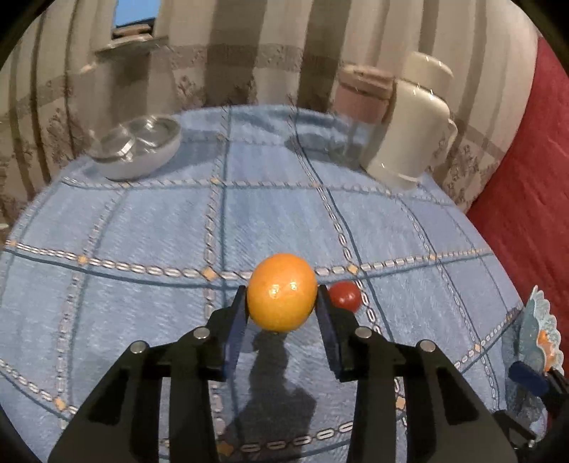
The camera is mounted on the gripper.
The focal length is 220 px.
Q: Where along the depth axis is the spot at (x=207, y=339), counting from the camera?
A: 7.1 cm
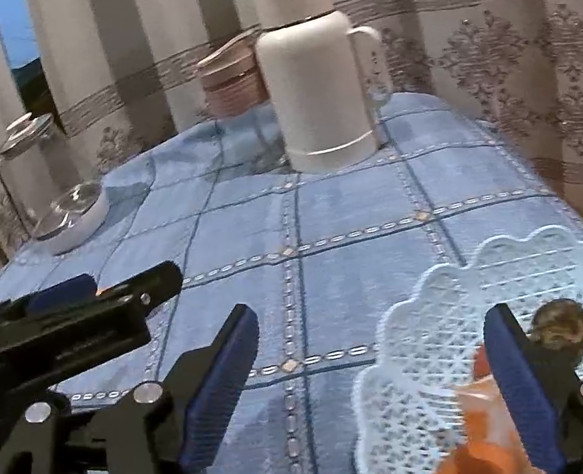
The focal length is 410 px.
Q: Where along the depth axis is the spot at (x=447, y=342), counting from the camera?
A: 20.9 cm
